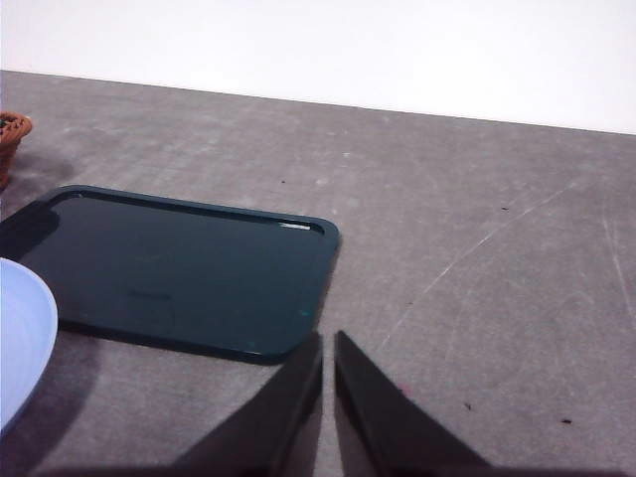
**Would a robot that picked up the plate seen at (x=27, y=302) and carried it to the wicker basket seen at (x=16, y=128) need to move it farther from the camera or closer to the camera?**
Farther

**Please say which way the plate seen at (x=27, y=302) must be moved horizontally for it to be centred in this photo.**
Right

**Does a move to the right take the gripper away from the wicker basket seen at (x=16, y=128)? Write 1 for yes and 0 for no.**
1

